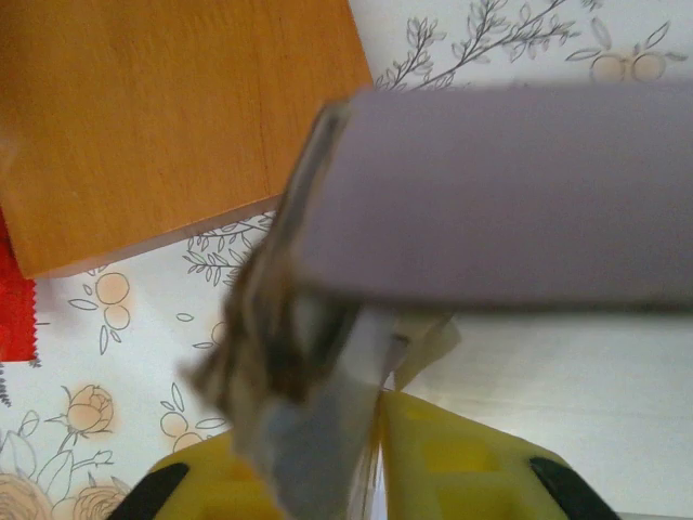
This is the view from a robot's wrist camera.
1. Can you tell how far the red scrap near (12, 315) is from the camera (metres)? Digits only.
0.128
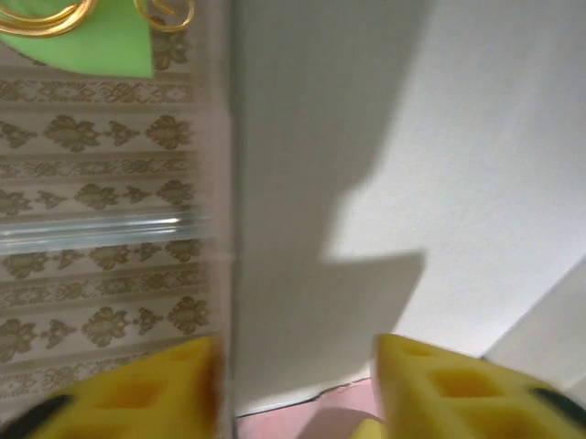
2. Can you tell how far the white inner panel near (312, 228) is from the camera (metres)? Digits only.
0.091
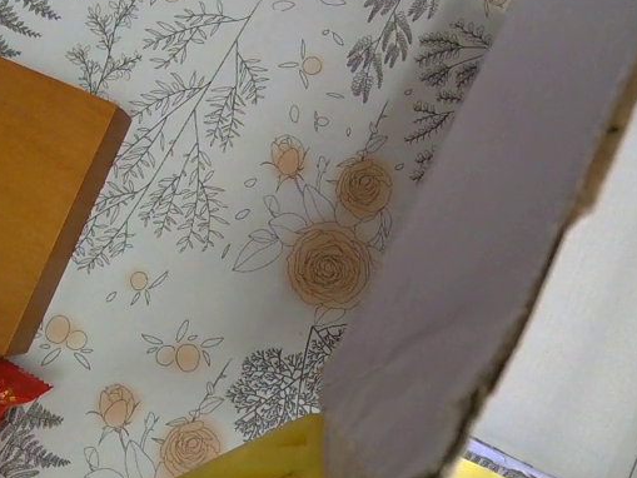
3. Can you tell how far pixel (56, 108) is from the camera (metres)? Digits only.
0.219
